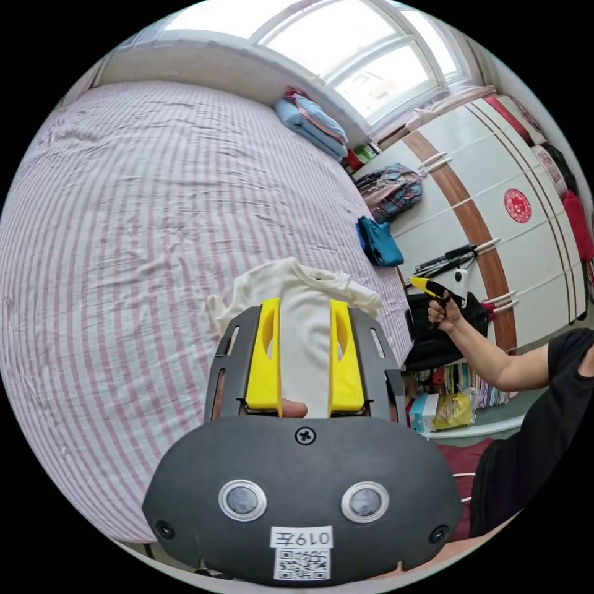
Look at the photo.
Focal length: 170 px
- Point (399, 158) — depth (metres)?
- Around 1.724 metres.
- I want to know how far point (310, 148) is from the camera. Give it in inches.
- Maybe 45.6 inches.
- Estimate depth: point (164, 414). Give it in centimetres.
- It's about 26.1 centimetres away.
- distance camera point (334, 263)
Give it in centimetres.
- About 80.3 centimetres.
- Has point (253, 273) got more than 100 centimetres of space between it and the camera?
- No.
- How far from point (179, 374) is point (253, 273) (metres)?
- Approximately 0.338 metres.
